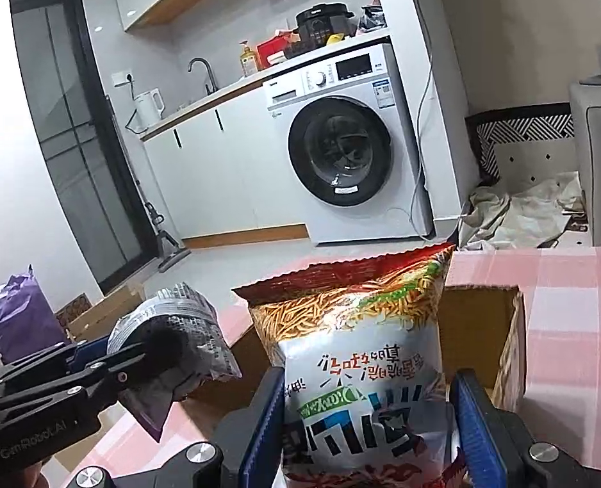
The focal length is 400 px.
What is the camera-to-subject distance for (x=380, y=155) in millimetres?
1780

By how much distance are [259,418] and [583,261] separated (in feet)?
1.712

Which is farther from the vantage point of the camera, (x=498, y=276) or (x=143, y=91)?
(x=143, y=91)

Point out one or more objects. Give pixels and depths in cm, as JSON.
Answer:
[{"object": "red-and-white fried-noodle snack bag", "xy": [366, 351], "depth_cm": 10.2}]

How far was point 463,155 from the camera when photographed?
71.96 inches

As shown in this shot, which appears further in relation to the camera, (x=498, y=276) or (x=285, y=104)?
(x=285, y=104)

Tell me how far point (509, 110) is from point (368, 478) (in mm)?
2178

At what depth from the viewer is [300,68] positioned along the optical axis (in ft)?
6.029

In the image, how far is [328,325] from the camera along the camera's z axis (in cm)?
11.6

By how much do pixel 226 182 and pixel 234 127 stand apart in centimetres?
39.6

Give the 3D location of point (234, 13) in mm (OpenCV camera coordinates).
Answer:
(-524, -1614, 2396)

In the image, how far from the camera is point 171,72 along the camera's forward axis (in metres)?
2.885

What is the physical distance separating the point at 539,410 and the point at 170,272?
9.192 ft

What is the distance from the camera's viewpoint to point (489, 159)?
199.0 cm

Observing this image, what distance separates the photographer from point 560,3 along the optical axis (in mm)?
1390

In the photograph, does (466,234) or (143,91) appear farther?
(143,91)

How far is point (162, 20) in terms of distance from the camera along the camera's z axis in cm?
268.3

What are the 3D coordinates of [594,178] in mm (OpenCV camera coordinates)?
(1024, -265, 1096)
